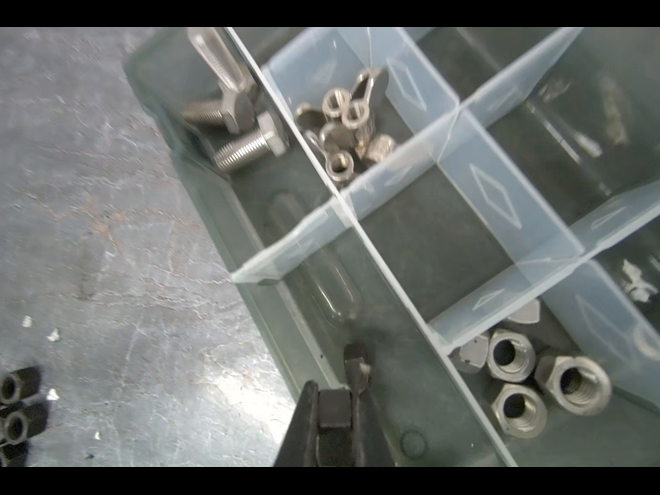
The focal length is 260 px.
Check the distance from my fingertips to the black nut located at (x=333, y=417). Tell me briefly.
Looks like 17 millimeters.
